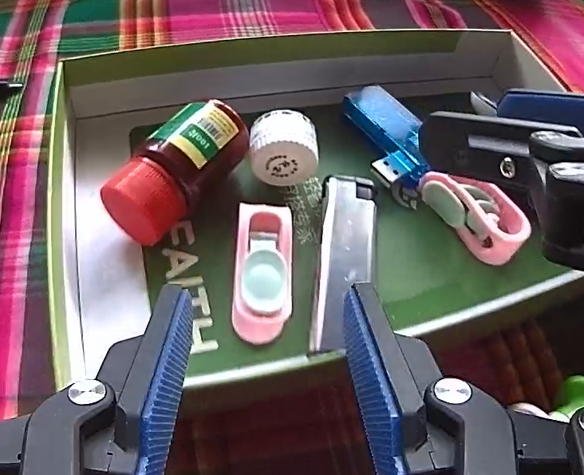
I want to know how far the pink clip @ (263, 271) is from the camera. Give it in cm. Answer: approx. 15.5 cm
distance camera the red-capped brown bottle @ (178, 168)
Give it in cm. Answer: approx. 16.5 cm
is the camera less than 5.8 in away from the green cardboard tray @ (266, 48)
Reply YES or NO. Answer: NO
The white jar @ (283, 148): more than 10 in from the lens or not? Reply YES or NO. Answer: NO
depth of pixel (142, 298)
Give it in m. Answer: approx. 0.166 m
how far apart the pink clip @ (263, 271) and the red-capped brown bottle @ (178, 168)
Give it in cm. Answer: approx. 4.7 cm
